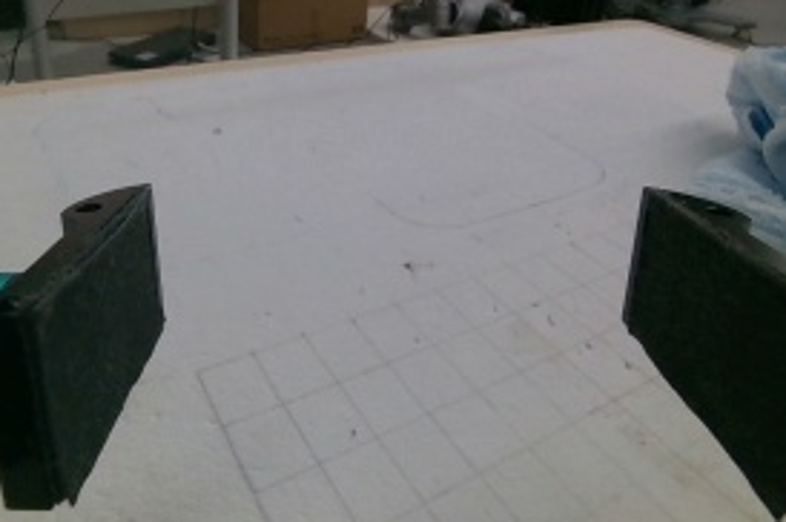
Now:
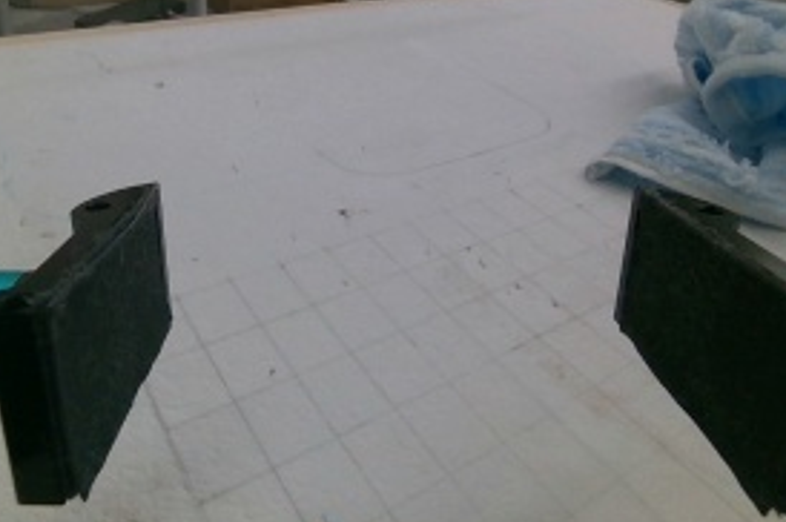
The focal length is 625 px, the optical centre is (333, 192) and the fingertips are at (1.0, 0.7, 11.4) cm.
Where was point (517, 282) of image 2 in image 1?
[588, 341]
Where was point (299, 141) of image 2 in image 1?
[358, 191]
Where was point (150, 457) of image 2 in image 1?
[240, 521]
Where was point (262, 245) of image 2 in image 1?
[332, 299]
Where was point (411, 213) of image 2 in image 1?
[476, 267]
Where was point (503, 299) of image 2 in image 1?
[575, 359]
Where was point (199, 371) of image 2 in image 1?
[281, 430]
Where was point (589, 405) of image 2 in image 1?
[674, 475]
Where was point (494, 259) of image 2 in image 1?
[563, 317]
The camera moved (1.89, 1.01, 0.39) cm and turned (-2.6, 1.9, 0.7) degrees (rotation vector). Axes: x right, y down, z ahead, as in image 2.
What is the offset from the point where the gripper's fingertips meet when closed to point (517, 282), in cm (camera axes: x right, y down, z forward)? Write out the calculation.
Same point in image 1: (588, 341)
Lens distortion: small
Without the rotation = (588, 341) rotated by (2.6, -1.9, -0.7) degrees = (563, 307)
Shift in x = 563 - 517 = 46 px
Pixels from centre = 563 - 333 = 230 px
Depth = (focal length * move right - pixels from centre * move ahead) / shift = (625 * 1.89 - 230 * 0.39) / 46 = (1181.25 - 89.7) / 46 = 1091.55 / 46 = 23.7 cm
Right of the camera = (x - centre x) * depth / focal length = (517 - 333) * 23.7 / 625 = 7.0 cm
Down from the camera = (y - centre y) * depth / focal length = (282 - 192) * 23.7 / 625 = 3.4 cm
Offset = (right, down, depth) - fingertips = (7.0, 3.4, 23.7) - (1.0, 0.7, 11.4) = (6.0, 2.7, 12.3) cm
Between the fingers? no
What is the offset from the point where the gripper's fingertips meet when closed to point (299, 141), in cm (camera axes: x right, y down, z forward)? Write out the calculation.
Same point in image 1: (358, 191)
Lens distortion: small
Without the rotation = (358, 191) rotated by (2.6, -1.9, -0.7) degrees = (337, 162)
Shift in x = 337 - 299 = 38 px
Pixels from centre = 337 - 333 = 4 px
Depth = (focal length * move right - pixels from centre * move ahead) / shift = (625 * 1.89 - 4 * 0.39) / 38 = (1181.25 - 1.56) / 38 = 1179.69 / 38 = 31.0 cm
Right of the camera = (x - centre x) * depth / focal length = (299 - 333) * 31.0 / 625 = -1.7 cm
Down from the camera = (y - centre y) * depth / focal length = (141 - 192) * 31.0 / 625 = -2.5 cm
Offset = (right, down, depth) - fingertips = (-1.7, -2.5, 31.0) - (1.0, 0.7, 11.4) = (-2.7, -3.2, 19.6) cm
Between the fingers? no
